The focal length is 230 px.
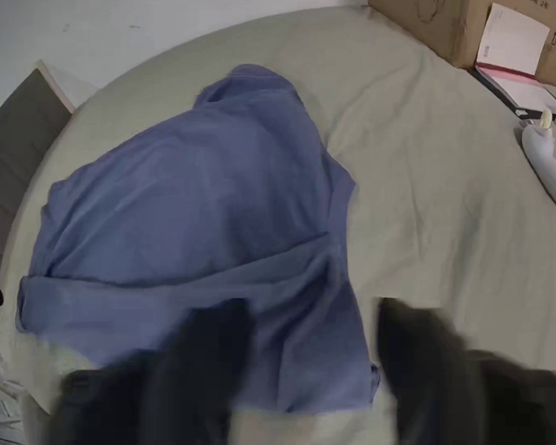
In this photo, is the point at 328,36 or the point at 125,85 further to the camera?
the point at 125,85

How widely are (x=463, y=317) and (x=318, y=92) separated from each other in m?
0.334

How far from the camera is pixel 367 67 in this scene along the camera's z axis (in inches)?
12.47

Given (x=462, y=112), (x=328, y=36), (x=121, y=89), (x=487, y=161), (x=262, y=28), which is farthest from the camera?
(x=121, y=89)

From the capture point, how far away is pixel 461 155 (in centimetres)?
20.2

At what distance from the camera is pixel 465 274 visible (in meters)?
0.152

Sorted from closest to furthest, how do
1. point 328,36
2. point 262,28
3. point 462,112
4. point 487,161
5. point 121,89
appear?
point 487,161
point 462,112
point 328,36
point 262,28
point 121,89

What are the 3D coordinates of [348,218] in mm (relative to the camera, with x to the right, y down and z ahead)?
(64, -4, 204)

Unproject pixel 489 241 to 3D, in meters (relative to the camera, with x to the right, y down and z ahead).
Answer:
(0.197, 0.022, 0.156)

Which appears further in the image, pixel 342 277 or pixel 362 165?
pixel 362 165

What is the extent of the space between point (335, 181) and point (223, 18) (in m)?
0.882

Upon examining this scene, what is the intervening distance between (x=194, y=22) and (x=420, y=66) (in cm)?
83.7

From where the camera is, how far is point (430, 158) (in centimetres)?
21.1

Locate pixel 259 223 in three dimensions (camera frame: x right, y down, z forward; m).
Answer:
(-0.019, 0.001, 0.239)

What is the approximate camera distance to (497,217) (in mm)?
162

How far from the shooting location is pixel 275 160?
0.770 feet

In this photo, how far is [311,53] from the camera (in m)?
0.377

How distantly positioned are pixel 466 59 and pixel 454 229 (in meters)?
0.397

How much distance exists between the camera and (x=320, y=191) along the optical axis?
21.0 centimetres

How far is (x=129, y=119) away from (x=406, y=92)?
0.565 m

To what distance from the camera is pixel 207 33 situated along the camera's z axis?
678 millimetres

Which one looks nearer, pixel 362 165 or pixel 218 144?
pixel 362 165

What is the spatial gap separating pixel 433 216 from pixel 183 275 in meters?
0.258
